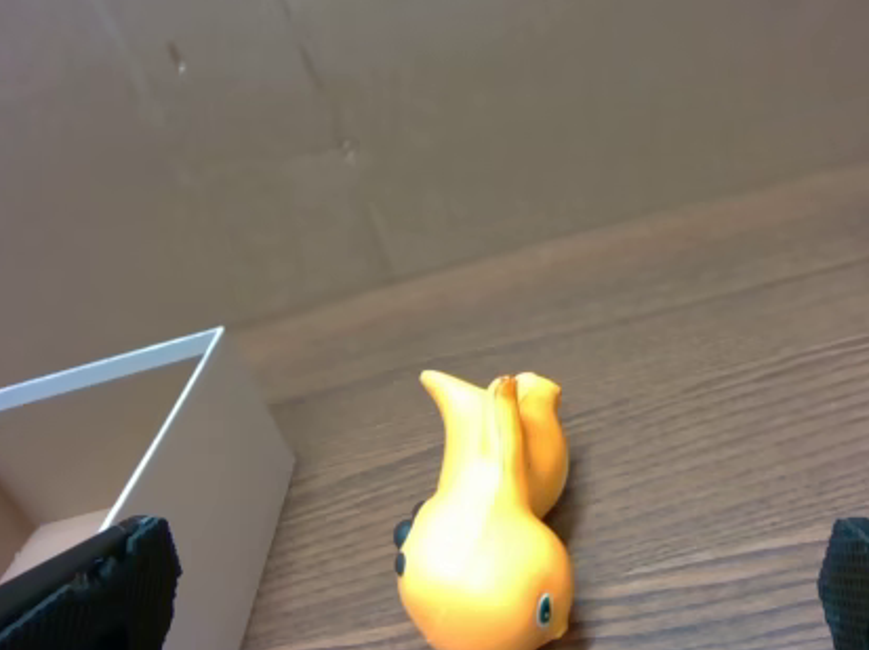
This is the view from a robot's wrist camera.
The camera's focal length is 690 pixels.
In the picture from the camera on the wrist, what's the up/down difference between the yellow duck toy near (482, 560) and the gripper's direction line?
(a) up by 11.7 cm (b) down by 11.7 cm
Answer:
b
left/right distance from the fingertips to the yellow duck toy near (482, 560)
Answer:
left by 0.3 cm
